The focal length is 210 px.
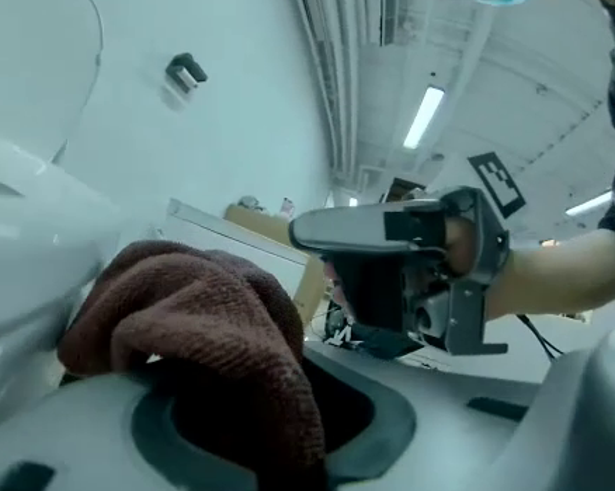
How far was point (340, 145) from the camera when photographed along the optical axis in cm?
353.1

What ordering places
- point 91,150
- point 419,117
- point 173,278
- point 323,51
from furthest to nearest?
point 419,117 > point 323,51 > point 91,150 > point 173,278

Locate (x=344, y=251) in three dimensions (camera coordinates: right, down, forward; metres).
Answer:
(0.024, 0.004, 0.138)

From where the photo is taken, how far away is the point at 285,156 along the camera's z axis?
7.122ft

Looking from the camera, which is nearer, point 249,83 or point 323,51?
point 249,83

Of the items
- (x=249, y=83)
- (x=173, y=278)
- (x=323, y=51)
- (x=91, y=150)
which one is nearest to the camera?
(x=173, y=278)

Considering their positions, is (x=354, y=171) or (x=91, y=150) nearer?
(x=91, y=150)

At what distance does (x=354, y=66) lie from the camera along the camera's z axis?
188.3cm

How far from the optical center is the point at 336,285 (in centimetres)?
17.0

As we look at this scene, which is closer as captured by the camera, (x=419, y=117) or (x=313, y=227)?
(x=313, y=227)

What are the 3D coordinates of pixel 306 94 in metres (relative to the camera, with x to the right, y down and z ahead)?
(0.050, -1.727, 2.132)

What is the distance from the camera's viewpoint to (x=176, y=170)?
36.57 inches

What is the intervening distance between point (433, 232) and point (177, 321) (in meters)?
0.133

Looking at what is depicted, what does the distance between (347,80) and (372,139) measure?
1591mm

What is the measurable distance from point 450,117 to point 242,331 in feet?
10.807

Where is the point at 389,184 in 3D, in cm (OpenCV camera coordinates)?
(181.3, -130.8, 450.5)

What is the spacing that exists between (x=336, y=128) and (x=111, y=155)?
125.66 inches

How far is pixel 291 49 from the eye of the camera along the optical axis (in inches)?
59.42

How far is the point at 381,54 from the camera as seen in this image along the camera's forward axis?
1921 millimetres

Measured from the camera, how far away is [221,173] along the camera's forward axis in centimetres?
129.3

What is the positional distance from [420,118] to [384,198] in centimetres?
262.3

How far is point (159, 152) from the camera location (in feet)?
2.601

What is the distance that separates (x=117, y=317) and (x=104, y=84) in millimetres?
963
